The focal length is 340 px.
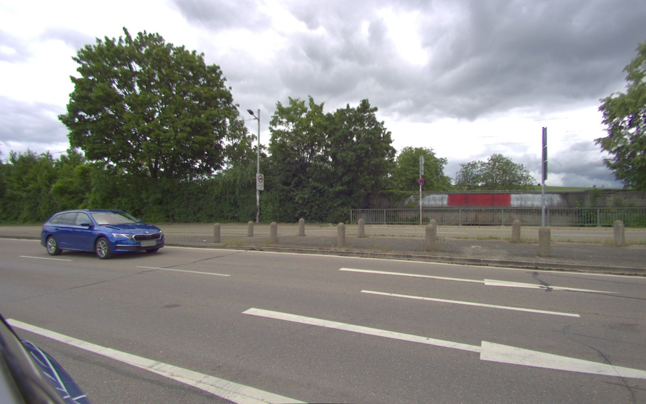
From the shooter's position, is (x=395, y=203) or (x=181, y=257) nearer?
(x=181, y=257)

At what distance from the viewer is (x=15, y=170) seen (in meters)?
36.6

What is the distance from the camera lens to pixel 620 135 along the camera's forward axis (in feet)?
62.2

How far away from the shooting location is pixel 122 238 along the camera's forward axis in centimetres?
1002

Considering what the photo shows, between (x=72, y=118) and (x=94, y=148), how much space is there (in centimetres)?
262

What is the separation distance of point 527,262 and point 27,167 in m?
46.9

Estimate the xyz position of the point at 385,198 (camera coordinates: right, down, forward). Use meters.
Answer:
(6.02, -0.23, 29.85)

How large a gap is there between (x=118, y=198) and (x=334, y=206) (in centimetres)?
2113

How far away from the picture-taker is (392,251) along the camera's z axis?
9369 millimetres

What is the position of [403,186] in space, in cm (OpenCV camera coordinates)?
(1044, -177, 4117)

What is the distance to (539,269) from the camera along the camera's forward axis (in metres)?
7.36

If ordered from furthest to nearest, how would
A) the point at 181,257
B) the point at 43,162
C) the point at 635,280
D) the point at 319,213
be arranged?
1. the point at 43,162
2. the point at 319,213
3. the point at 181,257
4. the point at 635,280

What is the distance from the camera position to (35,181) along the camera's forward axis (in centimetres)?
3436

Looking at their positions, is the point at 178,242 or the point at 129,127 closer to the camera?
the point at 178,242

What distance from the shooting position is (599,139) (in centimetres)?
2026

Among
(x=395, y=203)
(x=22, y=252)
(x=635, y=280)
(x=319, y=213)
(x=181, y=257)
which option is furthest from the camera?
(x=395, y=203)

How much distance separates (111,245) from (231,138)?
19.3 meters

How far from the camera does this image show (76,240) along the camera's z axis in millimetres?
10234

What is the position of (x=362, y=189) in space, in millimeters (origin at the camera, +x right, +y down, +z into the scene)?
(3325, -842, 24857)

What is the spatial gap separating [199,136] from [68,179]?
15.2m

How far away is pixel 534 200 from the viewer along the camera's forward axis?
25.4 meters

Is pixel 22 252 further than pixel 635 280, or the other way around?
pixel 22 252

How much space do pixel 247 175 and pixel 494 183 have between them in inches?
1439
